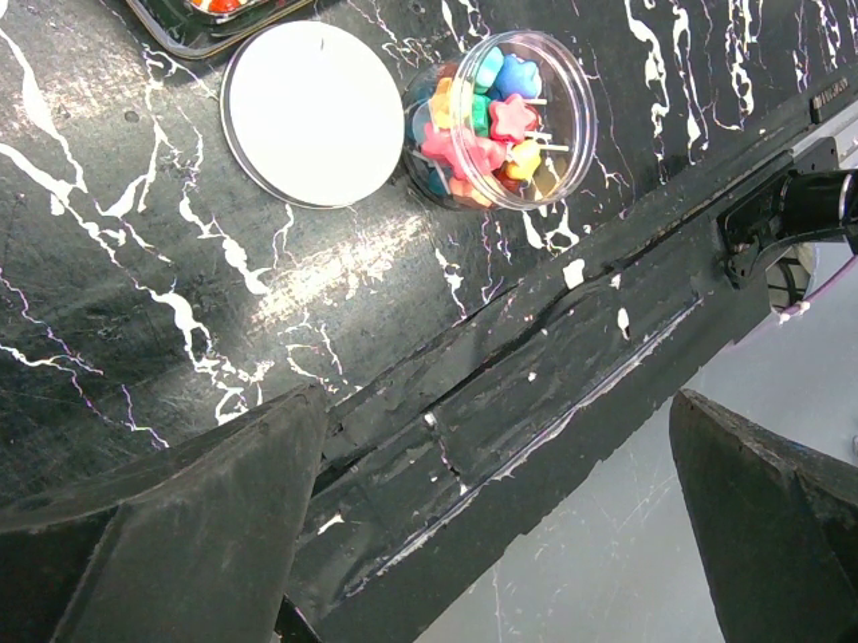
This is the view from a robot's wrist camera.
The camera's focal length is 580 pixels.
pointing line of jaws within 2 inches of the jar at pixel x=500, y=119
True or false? True.
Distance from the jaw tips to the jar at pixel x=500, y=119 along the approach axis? 7.0 inches.
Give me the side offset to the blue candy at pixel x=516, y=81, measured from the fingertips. 0.3 inches to the right.
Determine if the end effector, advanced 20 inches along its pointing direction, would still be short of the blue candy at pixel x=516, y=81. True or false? False.
